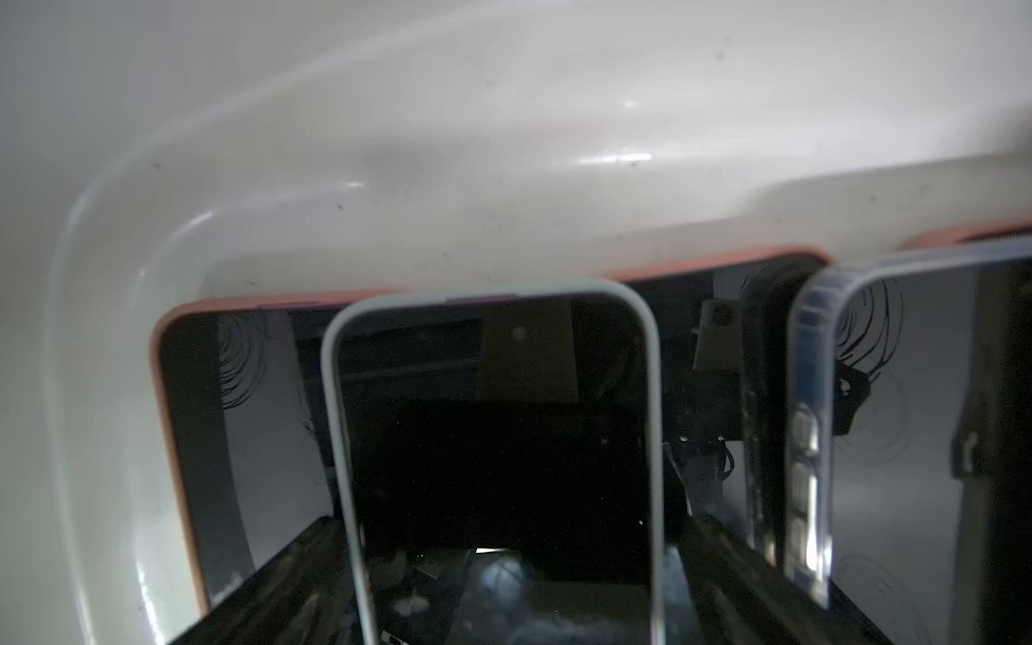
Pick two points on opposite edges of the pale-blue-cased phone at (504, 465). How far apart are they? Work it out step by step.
Physical span ≈ 7.3 cm
Opposite edges: (338, 470), (660, 462)
Span in the image = √((660 − 338)² + (470 − 462)²) = 322 px
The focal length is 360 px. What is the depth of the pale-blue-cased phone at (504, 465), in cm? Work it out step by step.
Depth = focal length × physical span ÷ span in the image = 360 × 7.3 ÷ 322 = 8.2 cm
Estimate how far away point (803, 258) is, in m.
0.087
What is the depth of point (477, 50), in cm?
9.1
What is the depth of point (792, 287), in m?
0.086
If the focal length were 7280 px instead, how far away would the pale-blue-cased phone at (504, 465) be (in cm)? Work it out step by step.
Depth = focal length × physical span ÷ span in the image = 7280 × 7.3 ÷ 322 = 165.0 cm
